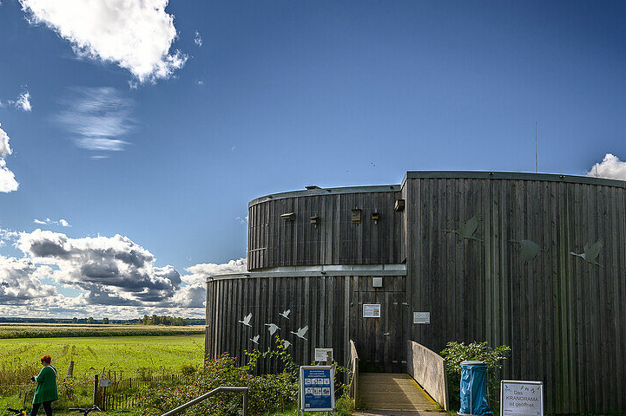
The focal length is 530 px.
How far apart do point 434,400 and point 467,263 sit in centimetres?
532

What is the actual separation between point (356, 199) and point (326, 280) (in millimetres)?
4153

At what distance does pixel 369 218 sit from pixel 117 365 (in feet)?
66.2

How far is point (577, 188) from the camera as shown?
15869 millimetres

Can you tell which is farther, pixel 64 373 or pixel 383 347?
pixel 64 373

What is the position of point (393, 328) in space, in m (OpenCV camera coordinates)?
(2.33, 3.53, 15.25)

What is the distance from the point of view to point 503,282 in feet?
50.0

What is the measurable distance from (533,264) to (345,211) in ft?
21.6

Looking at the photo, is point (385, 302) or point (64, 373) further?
point (64, 373)

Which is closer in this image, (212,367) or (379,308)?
(212,367)

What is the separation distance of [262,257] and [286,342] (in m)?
7.99

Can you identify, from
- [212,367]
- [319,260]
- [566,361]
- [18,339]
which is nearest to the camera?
[212,367]

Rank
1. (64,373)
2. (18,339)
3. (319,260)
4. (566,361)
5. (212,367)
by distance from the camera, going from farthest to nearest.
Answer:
(18,339) → (64,373) → (319,260) → (566,361) → (212,367)

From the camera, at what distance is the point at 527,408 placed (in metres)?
7.14

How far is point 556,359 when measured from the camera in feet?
48.6

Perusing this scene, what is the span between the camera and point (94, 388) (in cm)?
1730

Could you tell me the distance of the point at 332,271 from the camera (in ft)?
52.7

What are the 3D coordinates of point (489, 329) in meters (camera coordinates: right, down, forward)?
(4.99, 3.48, 14.99)

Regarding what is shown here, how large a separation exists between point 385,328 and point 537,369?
4.29 m

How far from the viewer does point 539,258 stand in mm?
15364

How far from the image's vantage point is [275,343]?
16.2 meters

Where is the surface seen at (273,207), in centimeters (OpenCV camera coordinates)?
(-158, 2, 2081)

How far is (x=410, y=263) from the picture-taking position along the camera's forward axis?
15.5m
